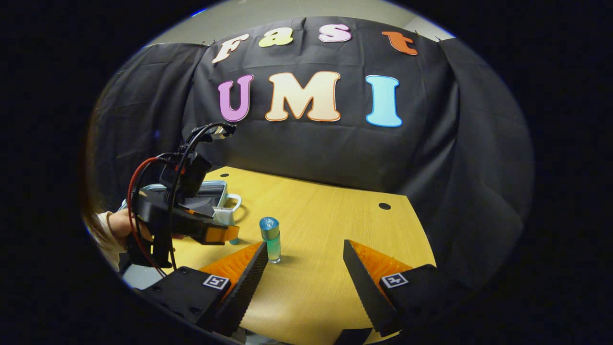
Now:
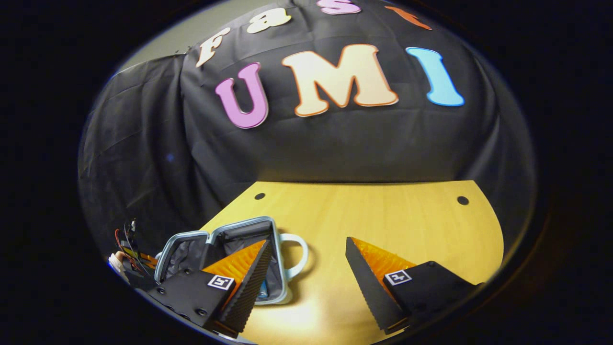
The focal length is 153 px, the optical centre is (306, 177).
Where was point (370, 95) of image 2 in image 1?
[320, 112]
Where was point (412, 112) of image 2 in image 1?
[349, 129]
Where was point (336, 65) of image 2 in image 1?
[303, 87]
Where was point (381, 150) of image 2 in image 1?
[318, 154]
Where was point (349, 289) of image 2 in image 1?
[253, 237]
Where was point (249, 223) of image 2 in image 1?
[208, 184]
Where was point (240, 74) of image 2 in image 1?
[238, 80]
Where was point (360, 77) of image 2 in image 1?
[316, 98]
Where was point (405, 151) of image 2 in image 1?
[338, 158]
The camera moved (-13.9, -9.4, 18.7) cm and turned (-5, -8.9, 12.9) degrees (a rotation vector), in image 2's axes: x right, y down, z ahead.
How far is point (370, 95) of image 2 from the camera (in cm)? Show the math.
In image 1: (320, 112)
Lens distortion: too large to triangulate
Estimated depth: about 40.5 cm
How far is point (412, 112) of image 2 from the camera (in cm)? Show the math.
In image 1: (349, 129)
Lens distortion: too large to triangulate
Estimated depth: about 38.4 cm
